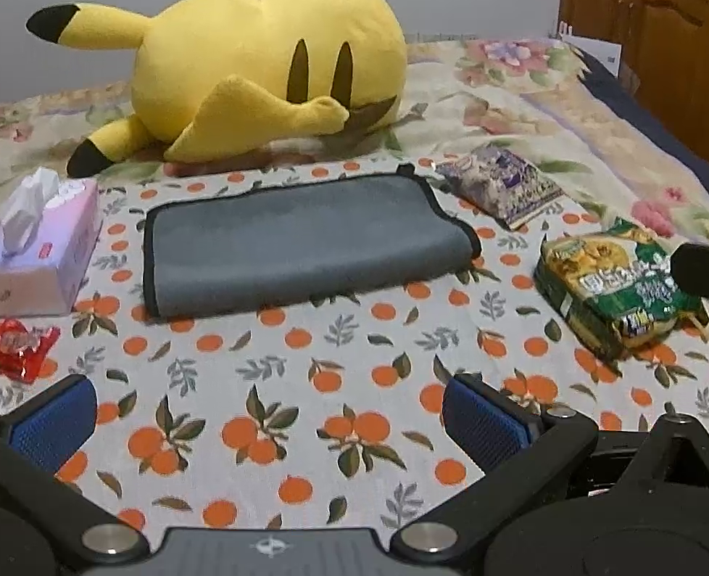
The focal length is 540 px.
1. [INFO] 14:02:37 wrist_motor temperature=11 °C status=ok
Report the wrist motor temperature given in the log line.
The wrist motor temperature is 11 °C.
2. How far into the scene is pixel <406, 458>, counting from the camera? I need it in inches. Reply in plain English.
It's roughly 13.3 inches from the lens.
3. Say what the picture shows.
The picture shows a gripper facing a bed-like surface with a folded grey cloth, a tissue box, some packets and a yellow plush toy on it.
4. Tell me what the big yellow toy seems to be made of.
It seems to be made of soft plush fabric.
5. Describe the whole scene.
A folded grey cloth with black edging lies on a white sheet printed with orange fruit and leaves, with a tissue box and a small red packet on the left and two snack-like packages on the right. A large yellow plush toy lies behind it on a flowery cover. The black and blue fingers of a gripper reach in from the bottom.
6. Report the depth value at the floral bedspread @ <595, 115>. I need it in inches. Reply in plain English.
34.1 inches, roughly.
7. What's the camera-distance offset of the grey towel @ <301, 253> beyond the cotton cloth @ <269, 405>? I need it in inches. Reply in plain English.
4.4 inches, approximately.
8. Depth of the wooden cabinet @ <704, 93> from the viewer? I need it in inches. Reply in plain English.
It's 47.7 inches away.
